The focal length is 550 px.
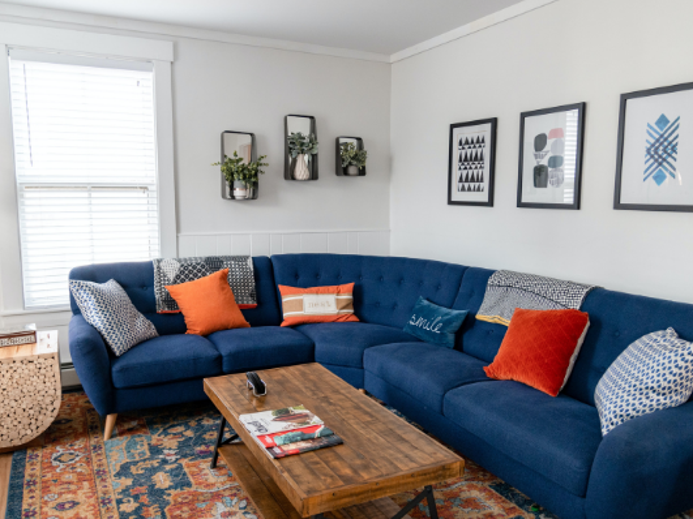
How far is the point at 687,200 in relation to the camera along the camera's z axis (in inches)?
102

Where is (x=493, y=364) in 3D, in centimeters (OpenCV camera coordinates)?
(74, 52, 276)

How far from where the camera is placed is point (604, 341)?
2.60 meters

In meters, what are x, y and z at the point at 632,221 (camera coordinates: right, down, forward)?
(1.46, -0.20, 2.85)

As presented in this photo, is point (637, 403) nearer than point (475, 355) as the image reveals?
Yes

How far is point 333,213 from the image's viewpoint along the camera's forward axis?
457 cm

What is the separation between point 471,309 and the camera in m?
3.33

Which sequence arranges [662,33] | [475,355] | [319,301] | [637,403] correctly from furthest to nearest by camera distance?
[319,301], [475,355], [662,33], [637,403]

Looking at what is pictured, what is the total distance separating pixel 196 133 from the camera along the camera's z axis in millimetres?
3969

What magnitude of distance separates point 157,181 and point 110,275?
2.52 ft

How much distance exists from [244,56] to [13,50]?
1.50m

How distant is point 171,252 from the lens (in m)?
3.94

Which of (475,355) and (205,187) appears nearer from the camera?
(475,355)

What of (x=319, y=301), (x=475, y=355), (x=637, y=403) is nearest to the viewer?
(x=637, y=403)

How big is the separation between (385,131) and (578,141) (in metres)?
1.93

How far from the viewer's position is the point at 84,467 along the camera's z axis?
2630 mm

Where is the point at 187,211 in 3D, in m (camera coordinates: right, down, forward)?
(-1.16, -0.35, 3.99)

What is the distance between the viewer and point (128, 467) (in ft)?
8.65

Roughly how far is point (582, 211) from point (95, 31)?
3.25m

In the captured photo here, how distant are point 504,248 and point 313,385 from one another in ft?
5.59

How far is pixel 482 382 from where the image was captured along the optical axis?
8.69 ft

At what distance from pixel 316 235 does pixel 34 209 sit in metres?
2.02

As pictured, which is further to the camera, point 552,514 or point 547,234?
point 547,234
